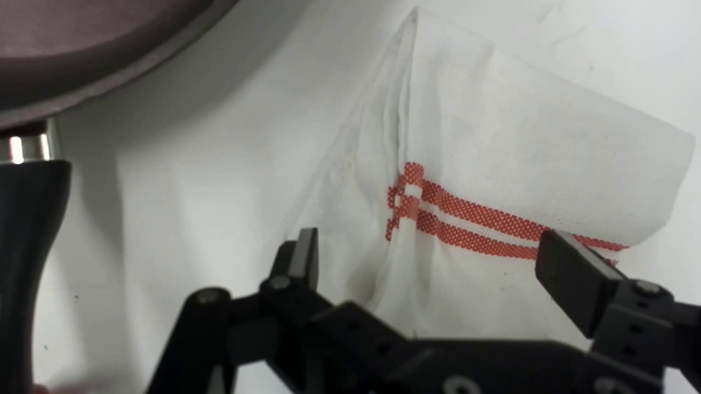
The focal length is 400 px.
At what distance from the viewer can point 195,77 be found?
0.206 m

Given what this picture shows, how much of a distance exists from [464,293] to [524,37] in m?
0.140

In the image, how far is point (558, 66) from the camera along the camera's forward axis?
0.219m

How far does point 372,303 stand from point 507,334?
71mm

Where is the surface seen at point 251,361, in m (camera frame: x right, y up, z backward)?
(-0.029, -0.047, -0.115)

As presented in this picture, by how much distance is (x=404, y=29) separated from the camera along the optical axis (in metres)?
0.197

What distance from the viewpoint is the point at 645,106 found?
22.3 centimetres

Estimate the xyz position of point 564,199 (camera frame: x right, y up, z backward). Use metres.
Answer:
(0.107, -0.001, -0.202)

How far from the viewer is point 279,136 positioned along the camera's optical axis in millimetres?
211

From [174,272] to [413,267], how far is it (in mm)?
125

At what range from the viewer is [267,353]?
11.5cm

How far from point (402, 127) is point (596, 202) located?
105 millimetres

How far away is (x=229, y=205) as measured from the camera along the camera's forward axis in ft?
0.695

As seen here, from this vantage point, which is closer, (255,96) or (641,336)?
(641,336)

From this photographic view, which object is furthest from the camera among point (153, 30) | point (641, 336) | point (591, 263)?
point (153, 30)

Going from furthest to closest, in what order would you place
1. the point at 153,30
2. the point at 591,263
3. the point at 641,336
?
the point at 153,30 → the point at 591,263 → the point at 641,336

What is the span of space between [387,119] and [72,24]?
0.157 m

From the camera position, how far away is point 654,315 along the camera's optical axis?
0.343ft

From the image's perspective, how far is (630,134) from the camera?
0.660 feet

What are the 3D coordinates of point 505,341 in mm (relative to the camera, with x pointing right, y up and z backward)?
(38, -35, -98)

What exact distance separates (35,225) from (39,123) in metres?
0.041

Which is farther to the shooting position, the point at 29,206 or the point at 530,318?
the point at 530,318

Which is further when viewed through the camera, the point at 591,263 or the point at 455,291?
the point at 455,291
